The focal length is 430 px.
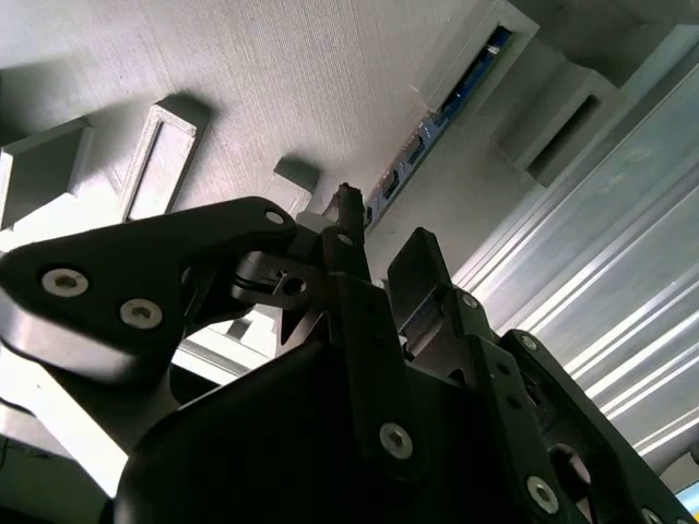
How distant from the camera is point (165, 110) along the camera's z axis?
0.493 feet

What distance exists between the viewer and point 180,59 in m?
0.15

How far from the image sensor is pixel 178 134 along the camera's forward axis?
0.16m

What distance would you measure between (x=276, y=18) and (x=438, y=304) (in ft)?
0.35

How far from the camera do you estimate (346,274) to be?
0.343 feet

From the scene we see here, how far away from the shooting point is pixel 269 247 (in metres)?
0.11

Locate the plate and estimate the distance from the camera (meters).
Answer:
(274, 66), 0.152 meters

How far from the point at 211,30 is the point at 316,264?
0.312 ft

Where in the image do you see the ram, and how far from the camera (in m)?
(437, 120), 0.140 m

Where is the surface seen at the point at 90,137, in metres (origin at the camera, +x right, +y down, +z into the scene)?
(-0.102, -0.048, 0.169)

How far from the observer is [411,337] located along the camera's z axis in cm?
13.3

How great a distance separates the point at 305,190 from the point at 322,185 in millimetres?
14

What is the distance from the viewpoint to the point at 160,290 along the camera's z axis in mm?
76

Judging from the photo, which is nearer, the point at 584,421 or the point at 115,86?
the point at 584,421

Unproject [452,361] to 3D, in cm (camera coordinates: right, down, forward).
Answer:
(2.6, 2.5, 10.6)

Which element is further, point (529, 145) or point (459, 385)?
point (529, 145)

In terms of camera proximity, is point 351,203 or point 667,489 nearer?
point 667,489

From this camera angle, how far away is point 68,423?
0.07 meters

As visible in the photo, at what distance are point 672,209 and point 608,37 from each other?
3.14 inches
